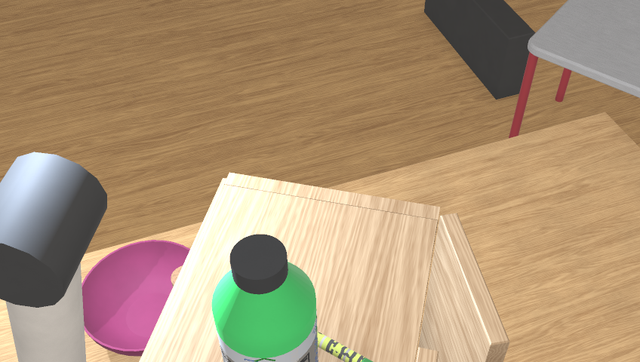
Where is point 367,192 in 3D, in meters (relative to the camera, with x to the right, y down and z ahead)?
(0.083, 0.020, 1.227)

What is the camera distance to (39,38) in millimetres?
2855

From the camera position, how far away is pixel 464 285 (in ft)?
1.716

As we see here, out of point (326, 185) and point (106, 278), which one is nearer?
point (106, 278)

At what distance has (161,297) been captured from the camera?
108.0 centimetres

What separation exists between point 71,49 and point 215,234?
8.165 ft

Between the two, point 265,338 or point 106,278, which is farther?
point 106,278

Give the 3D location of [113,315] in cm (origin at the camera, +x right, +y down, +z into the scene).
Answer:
(-30.6, 20.0, 105.4)

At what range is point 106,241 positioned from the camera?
6.998 ft

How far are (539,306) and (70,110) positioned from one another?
6.483 feet

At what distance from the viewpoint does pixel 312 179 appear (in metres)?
2.298

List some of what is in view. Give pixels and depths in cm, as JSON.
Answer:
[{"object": "bottle", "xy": [265, 305], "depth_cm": 37.5}]

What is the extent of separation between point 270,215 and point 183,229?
25.26 inches

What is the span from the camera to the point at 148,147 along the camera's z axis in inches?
94.95

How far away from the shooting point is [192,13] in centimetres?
296.5

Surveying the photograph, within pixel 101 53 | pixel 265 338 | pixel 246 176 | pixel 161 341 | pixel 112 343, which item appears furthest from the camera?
pixel 101 53

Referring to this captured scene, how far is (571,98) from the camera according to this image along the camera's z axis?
2553 mm

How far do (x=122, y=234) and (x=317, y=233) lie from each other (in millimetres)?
1713
